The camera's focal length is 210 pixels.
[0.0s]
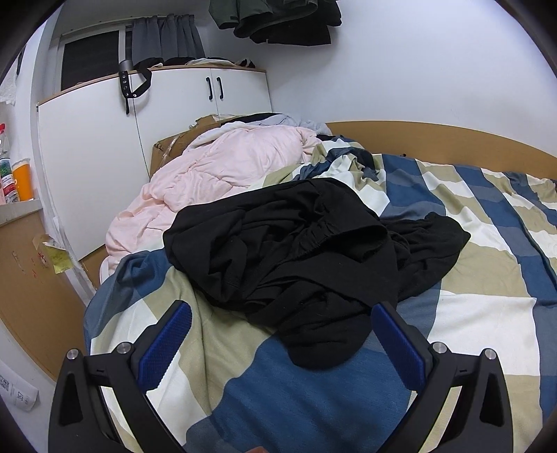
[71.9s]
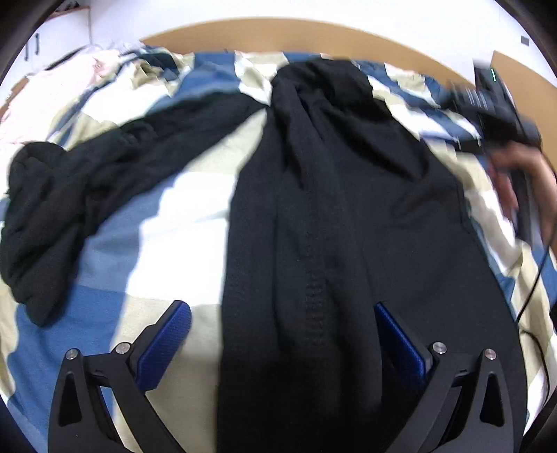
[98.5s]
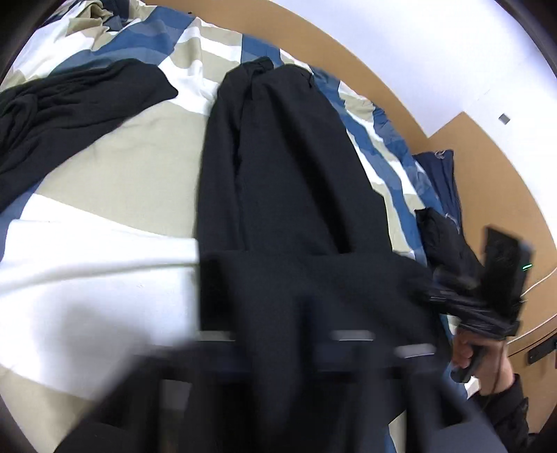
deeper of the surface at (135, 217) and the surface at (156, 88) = The surface at (156, 88).
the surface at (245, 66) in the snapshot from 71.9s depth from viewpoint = 17.2 inches.
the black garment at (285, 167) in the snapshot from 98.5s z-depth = 8.3 inches.
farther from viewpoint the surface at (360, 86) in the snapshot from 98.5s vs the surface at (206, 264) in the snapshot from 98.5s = The surface at (360, 86) in the snapshot from 98.5s.
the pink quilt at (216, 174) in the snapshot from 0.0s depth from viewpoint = 22.4 inches.
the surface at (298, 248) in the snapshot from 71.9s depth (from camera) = 5.0 inches.
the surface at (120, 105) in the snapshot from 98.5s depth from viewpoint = 5.1 inches.
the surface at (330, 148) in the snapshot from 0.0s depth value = 25.6 inches.
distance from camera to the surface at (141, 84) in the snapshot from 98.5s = 5.9 inches.
